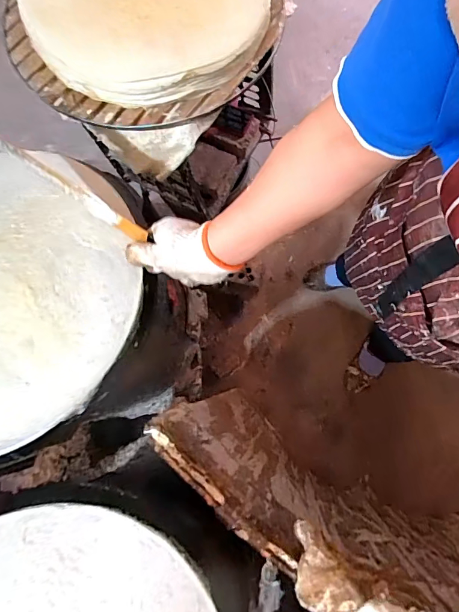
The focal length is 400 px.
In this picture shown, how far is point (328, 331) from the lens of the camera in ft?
4.344

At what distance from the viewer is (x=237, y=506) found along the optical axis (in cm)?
58.0

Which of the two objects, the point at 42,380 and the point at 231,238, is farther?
the point at 42,380

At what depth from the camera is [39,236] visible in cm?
54.4

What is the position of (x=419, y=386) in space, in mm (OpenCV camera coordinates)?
(599, 243, 1258)

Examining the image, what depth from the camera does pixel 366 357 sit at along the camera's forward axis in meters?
1.257

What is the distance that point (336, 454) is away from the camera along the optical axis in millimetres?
1302

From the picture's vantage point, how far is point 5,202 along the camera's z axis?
55.9cm

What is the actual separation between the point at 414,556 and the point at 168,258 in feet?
2.374

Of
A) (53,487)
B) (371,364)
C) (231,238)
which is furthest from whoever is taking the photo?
(371,364)

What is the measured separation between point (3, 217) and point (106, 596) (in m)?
0.440

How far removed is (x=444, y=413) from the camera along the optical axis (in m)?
1.251

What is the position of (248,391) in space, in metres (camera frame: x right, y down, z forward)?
(0.068, 0.249, 1.326)

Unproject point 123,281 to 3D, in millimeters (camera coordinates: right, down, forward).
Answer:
(-129, -37, 528)

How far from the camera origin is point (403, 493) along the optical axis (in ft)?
4.112

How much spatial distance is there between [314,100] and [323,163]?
148.2 cm

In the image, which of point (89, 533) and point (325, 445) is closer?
point (89, 533)

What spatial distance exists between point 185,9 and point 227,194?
49.7cm

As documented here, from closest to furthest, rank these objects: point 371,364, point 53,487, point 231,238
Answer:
1. point 231,238
2. point 53,487
3. point 371,364

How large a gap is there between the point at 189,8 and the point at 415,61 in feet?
1.643

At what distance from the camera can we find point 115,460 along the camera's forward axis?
3.241 ft

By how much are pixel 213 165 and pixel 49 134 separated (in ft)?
3.144

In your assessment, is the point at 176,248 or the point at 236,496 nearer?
the point at 176,248
